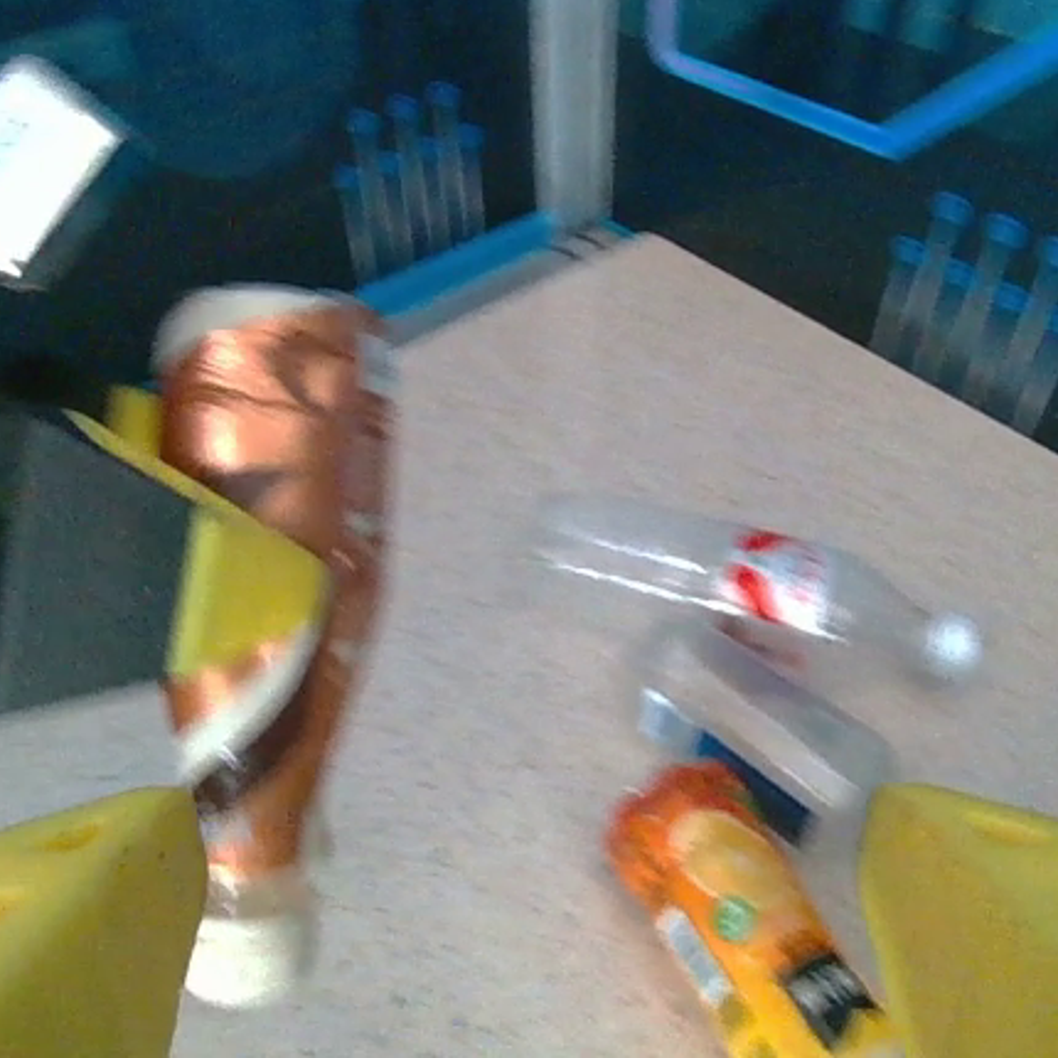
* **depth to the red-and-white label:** 46.9 cm
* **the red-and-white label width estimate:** 5.0 cm
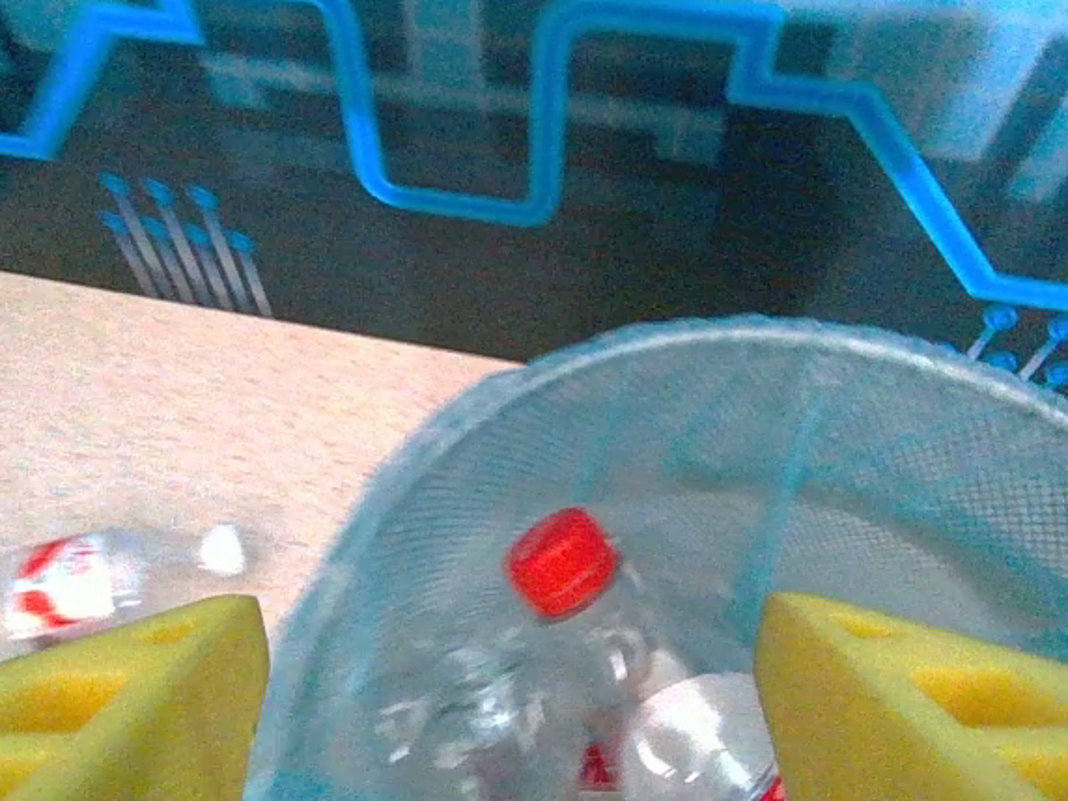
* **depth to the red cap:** 20.2 cm
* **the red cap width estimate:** 2.9 cm
